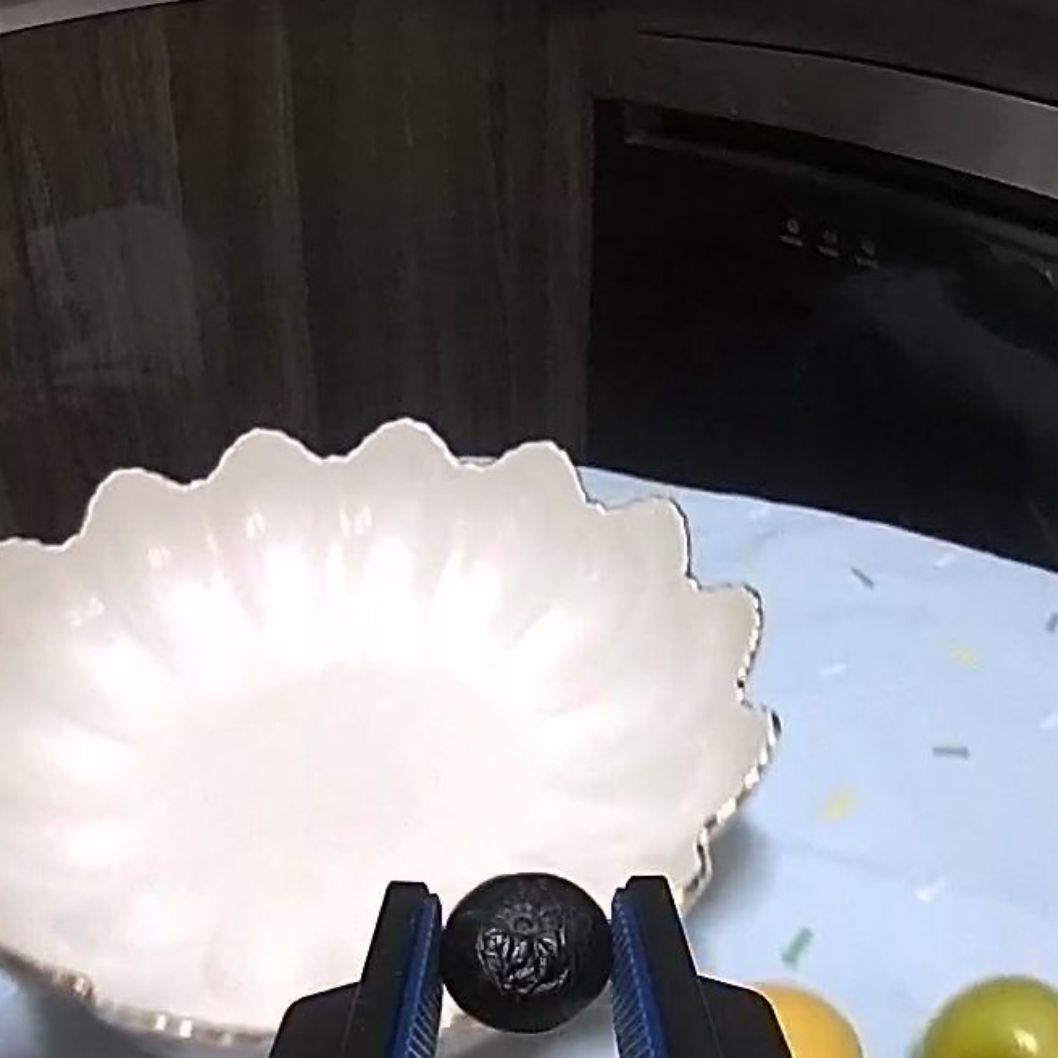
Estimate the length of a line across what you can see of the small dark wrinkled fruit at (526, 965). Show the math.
Real size ≈ 2.0 cm
Endpoints: (526, 874), (526, 1034)
Apparent size = 1034 − 874 = 160 px
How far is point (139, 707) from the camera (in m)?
0.36
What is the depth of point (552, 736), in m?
0.36
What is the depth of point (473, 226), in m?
0.66
